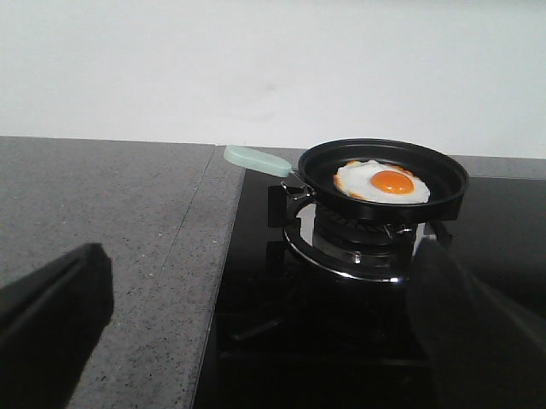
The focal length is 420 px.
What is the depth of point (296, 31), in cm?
63.9
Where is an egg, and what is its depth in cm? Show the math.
Location: (370, 181)
Edge pixels: (334, 175), (427, 188)
Apparent span = sqrt((427 - 334)^2 + (188 - 175)^2) = 94 px
True span: about 9.3 cm
Distance from the camera = focal length * true span / apparent span = 420 * 9.3 / 94 = 41.6 cm
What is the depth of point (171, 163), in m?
0.65
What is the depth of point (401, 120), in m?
0.70
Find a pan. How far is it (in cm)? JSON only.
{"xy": [444, 176], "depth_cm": 44.2}
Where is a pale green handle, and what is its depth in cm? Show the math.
Location: (243, 157)
Edge pixels: (224, 151), (291, 169)
Apparent span = sqrt((291 - 224)^2 + (169 - 151)^2) = 69 px
True span: about 6.3 cm
Distance from the camera = focal length * true span / apparent span = 420 * 6.3 / 69 = 38.3 cm
